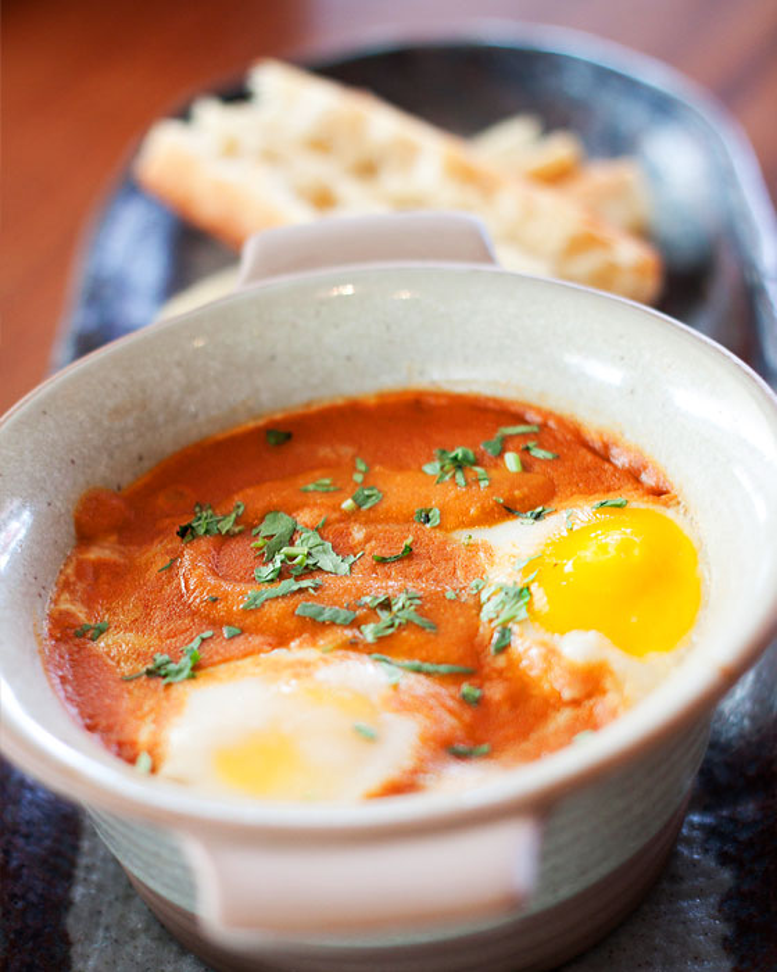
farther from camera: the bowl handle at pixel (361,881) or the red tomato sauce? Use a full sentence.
Of the bowl handle at pixel (361,881) and the red tomato sauce, the one farther from the camera is the red tomato sauce.

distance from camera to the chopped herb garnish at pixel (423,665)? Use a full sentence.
The chopped herb garnish at pixel (423,665) lies at roughly 28.4 centimetres from the camera.

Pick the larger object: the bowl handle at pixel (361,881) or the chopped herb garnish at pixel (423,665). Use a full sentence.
If the bowl handle at pixel (361,881) and the chopped herb garnish at pixel (423,665) were placed side by side, the bigger would be the bowl handle.

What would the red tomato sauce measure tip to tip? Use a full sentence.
Along its longest axis, the red tomato sauce measures 11.5 centimetres.

